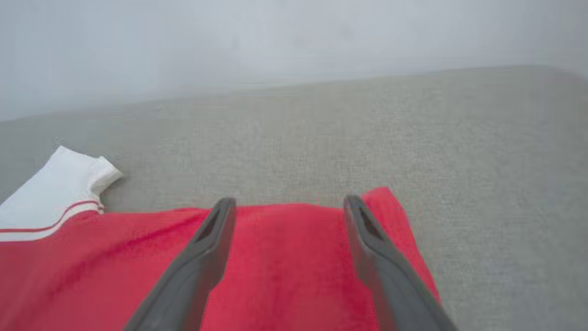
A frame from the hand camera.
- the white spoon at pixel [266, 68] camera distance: Not found
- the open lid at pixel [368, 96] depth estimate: Not visible
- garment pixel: [289, 288]
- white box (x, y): Not found
